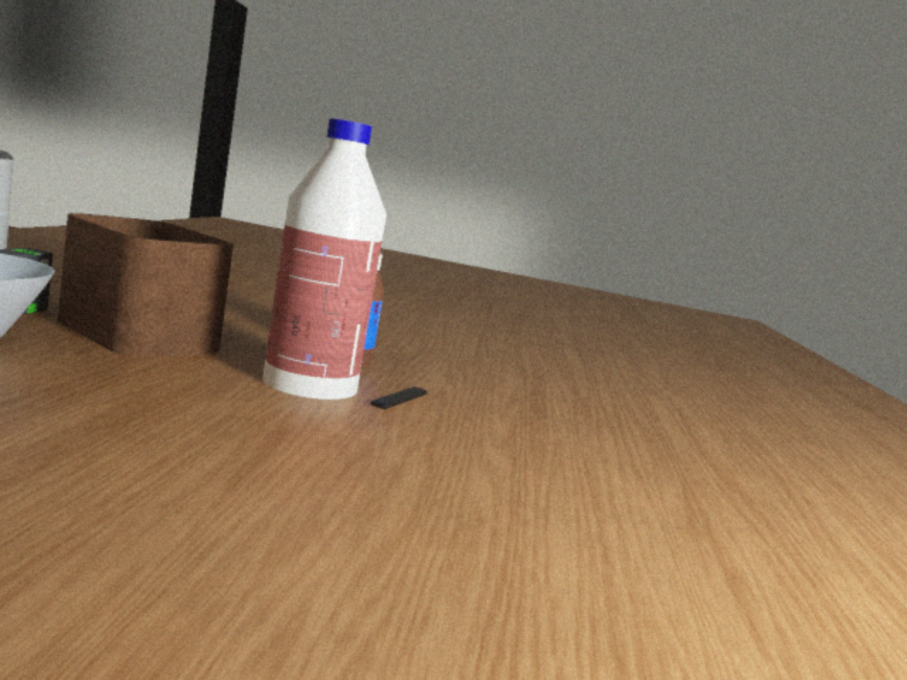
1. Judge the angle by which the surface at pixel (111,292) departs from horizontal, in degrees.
90°.
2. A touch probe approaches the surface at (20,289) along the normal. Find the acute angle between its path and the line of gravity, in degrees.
62°.
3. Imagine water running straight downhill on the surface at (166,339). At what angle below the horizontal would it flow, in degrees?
90°.
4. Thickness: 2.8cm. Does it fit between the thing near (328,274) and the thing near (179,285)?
Yes.
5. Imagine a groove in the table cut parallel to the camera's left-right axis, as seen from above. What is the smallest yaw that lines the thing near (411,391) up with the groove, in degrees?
65°.
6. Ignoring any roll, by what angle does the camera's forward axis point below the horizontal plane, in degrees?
11°.
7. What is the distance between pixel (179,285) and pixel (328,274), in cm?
12.6cm.
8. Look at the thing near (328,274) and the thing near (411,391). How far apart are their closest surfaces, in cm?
2.0cm.
